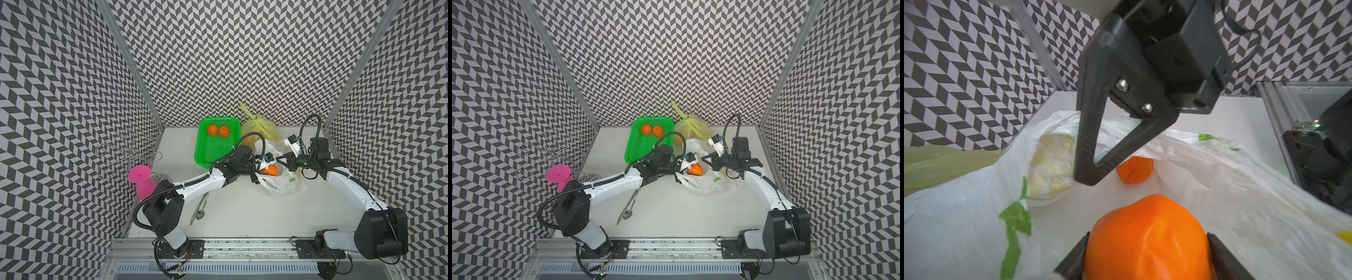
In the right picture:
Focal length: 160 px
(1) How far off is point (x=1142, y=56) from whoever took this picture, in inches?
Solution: 3.5 inches
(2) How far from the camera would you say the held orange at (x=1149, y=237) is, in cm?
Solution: 6.8 centimetres
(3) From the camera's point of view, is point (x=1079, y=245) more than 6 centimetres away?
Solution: Yes
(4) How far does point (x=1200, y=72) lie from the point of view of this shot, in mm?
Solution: 83 millimetres
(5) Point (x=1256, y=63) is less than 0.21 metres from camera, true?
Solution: No
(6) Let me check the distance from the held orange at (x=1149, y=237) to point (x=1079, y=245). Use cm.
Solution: 3.8 centimetres
